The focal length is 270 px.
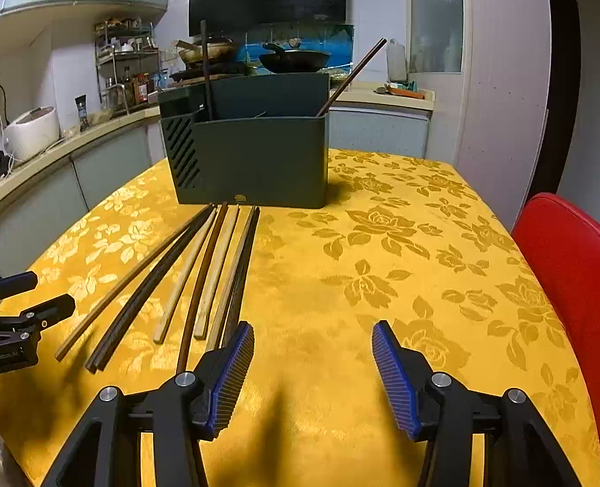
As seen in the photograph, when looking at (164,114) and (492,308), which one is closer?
(492,308)

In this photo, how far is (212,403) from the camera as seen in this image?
0.219 ft

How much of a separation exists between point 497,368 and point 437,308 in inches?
2.86

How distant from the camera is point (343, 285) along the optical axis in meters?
0.22

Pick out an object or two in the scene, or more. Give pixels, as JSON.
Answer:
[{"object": "chair", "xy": [598, 303]}]

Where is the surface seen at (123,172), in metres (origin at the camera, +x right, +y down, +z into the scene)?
(-0.731, -0.305, 0.925)

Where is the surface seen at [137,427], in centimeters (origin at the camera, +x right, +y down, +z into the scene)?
(-5.2, 5.6, 5.9)

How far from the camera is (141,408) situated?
0.06 meters

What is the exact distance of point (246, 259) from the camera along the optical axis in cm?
25.1

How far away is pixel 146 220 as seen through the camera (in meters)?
0.33

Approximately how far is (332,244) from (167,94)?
271 millimetres

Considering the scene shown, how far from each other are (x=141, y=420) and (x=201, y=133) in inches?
12.18

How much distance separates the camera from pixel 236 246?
0.888 ft

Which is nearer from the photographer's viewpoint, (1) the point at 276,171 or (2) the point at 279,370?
(2) the point at 279,370

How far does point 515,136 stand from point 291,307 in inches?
33.43

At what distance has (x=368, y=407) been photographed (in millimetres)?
135

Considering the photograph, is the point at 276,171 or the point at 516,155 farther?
the point at 516,155

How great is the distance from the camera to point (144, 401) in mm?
66
